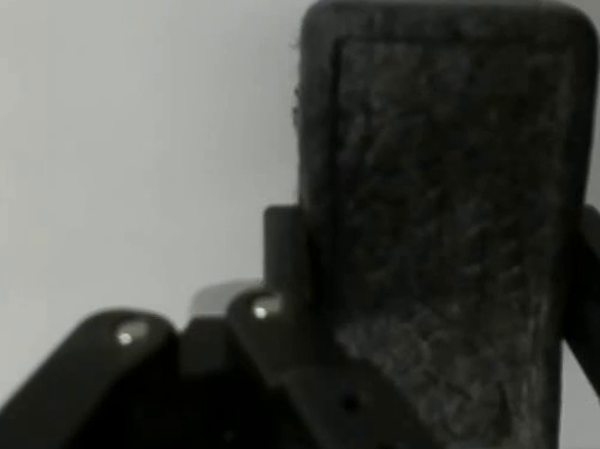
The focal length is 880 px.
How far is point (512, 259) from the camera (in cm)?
14.9
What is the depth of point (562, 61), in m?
0.140
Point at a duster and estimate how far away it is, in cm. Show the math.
Location: (452, 147)
Opposite edges: (300, 205), (572, 227)
Span in the image = sqrt((572 - 300)^2 + (227 - 205)^2) = 273 px
Physical span: about 4.6 cm
Depth = focal length * physical span / span in the image = 880 * 4.6 / 273 = 14.8 cm
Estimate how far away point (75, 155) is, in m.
0.250
